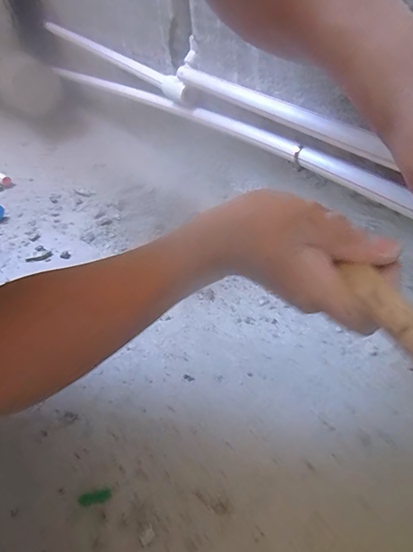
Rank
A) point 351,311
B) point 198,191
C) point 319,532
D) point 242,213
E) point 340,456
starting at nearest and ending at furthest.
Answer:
point 351,311
point 242,213
point 319,532
point 340,456
point 198,191

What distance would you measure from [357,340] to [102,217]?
1.484 feet

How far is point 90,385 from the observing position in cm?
43.4

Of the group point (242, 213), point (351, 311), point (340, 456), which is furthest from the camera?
point (340, 456)

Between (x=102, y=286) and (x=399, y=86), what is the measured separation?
9.46 inches

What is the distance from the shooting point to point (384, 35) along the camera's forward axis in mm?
238

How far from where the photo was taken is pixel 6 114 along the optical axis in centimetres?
102.0

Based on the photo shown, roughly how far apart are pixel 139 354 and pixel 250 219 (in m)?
0.246

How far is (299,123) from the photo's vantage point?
0.394 m

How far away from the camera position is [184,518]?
333mm

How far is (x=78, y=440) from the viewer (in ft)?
1.278

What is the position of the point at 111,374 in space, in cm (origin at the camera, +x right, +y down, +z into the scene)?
(-10.4, 10.9, 44.2)

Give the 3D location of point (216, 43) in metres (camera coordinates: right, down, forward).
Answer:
(0.012, -0.282, 0.488)

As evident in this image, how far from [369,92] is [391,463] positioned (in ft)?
0.982

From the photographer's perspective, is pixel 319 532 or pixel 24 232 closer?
pixel 319 532

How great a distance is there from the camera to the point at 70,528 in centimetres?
33.4

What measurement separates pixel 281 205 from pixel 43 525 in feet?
1.059

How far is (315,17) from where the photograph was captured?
258 mm

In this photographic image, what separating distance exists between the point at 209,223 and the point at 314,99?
0.617 feet

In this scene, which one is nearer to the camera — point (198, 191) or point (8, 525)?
point (8, 525)

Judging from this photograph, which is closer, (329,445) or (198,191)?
(329,445)

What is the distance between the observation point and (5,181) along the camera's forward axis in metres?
0.833

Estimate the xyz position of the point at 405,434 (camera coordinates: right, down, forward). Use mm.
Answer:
(179, 142, 364)
